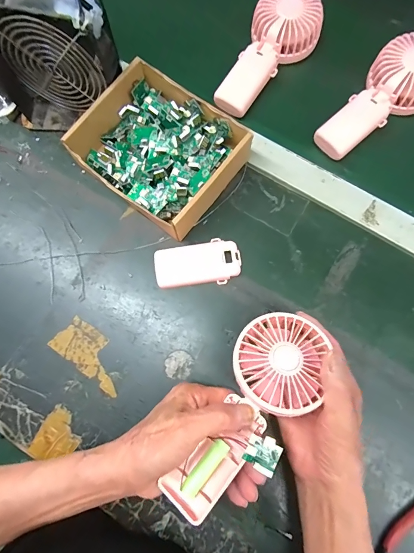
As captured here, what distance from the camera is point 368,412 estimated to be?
34.4 centimetres

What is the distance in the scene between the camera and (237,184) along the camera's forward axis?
15.67 inches

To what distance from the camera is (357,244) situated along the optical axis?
1.247ft

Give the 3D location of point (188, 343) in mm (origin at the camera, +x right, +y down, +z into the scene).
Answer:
(-20, 74, 363)

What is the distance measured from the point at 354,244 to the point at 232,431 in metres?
0.249

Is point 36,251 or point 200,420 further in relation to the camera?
point 36,251

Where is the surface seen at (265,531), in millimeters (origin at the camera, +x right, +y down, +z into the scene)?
(57, 248, 322)

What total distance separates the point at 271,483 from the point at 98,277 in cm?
28.4

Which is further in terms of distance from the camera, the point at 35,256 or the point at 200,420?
the point at 35,256

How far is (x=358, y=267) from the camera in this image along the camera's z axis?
377mm

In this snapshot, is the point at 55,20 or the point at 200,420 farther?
the point at 55,20

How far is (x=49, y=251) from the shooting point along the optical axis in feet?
1.270

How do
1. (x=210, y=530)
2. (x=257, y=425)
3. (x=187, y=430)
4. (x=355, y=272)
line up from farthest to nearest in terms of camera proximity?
(x=355, y=272), (x=210, y=530), (x=257, y=425), (x=187, y=430)

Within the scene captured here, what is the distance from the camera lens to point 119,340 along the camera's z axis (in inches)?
14.35

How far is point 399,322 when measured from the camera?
362 millimetres

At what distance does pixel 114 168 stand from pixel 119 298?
155mm

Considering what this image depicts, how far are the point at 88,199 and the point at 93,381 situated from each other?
0.695 feet

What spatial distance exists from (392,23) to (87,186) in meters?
0.476

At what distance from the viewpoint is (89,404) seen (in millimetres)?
349

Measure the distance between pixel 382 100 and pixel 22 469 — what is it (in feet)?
1.750

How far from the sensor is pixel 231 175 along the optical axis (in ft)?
1.252

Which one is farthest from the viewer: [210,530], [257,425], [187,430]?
[210,530]

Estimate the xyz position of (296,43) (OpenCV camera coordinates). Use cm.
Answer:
(11.2, -29.1, 41.4)
